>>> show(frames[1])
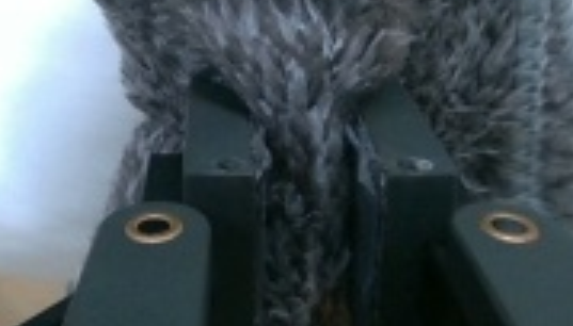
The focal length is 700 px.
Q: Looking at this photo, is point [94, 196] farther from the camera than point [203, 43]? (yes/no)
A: yes
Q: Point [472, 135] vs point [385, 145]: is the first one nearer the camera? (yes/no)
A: no
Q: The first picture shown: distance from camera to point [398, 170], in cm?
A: 7.8 cm
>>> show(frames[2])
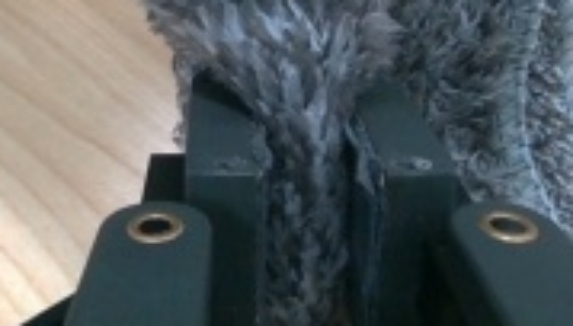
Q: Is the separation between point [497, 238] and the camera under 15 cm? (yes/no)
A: yes
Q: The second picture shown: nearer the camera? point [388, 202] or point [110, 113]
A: point [388, 202]
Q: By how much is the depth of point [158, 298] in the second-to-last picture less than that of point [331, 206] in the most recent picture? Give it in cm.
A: 2.7 cm
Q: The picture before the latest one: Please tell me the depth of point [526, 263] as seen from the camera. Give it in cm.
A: 7.1 cm
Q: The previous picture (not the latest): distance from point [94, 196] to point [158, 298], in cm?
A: 7.1 cm
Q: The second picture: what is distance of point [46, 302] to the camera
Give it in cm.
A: 17.7 cm
